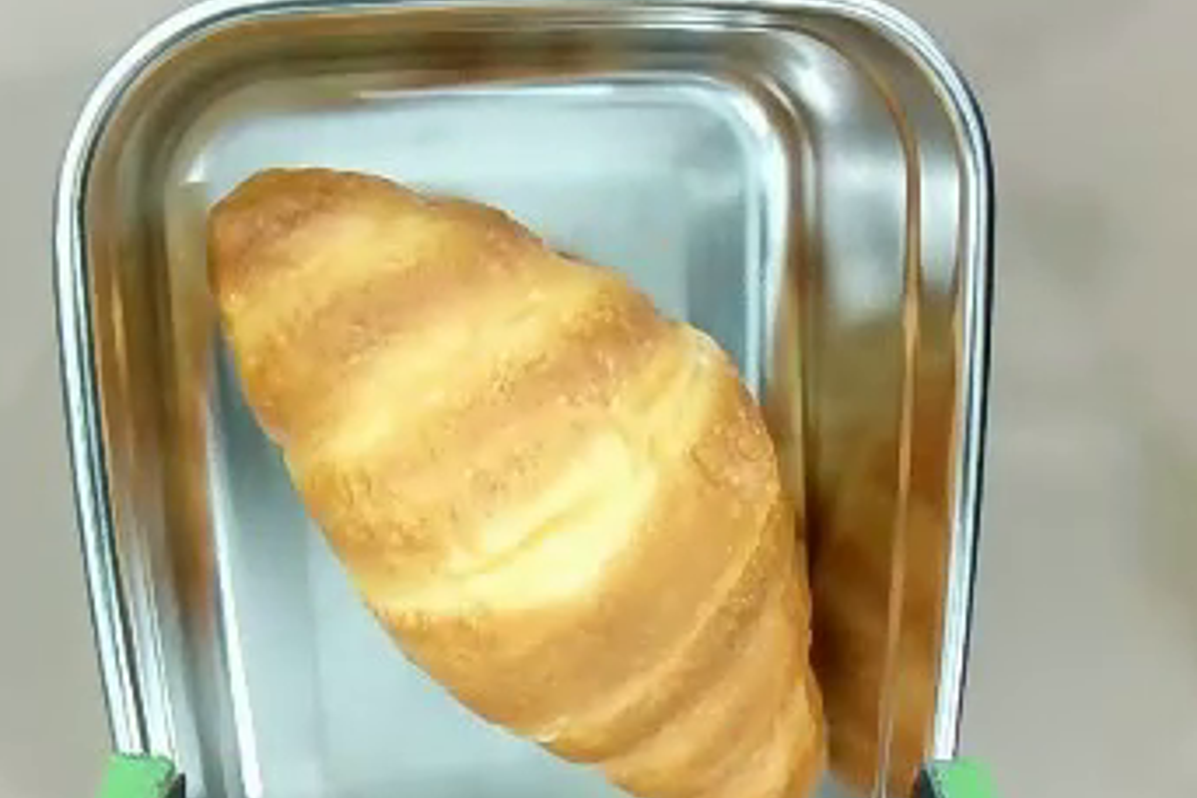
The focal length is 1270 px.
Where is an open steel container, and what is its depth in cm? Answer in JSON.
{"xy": [127, 621], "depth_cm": 16.5}
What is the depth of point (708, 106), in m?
0.21
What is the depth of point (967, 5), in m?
0.22
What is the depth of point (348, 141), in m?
0.20
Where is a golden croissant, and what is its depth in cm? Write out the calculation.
Location: (526, 491)
Opposite edges: (403, 655), (653, 301)
Apparent span = √((653 − 403)² + (655 − 301)²) = 433 px
Real span ≈ 6.5 cm
Distance from the camera = focal length × real span / apparent span = 1270 × 6.5 / 433 = 19.1 cm
